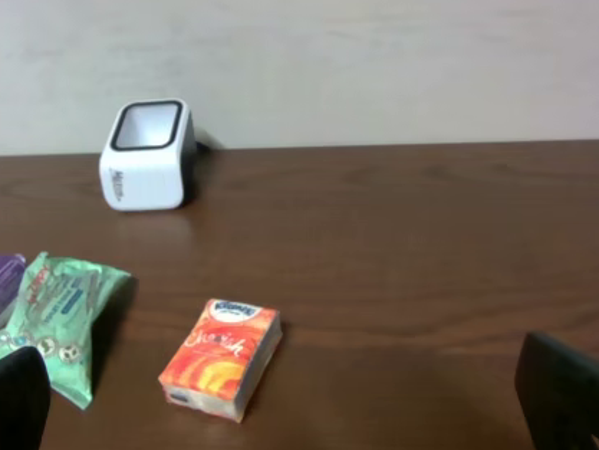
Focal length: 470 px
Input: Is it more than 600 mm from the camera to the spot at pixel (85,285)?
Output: No.
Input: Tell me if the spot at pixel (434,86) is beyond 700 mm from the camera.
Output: No.
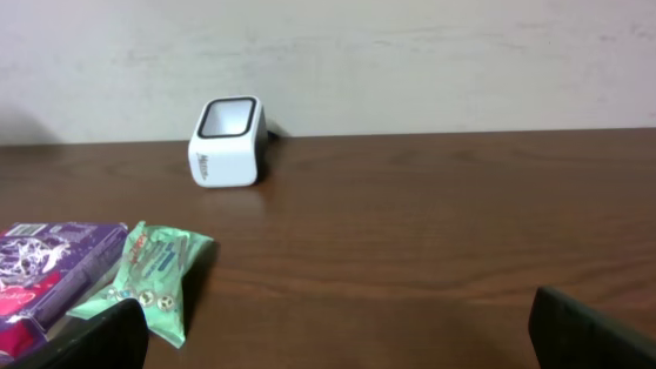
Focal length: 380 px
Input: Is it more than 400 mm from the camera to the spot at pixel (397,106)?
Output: Yes.
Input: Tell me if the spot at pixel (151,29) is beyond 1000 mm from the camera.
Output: No.
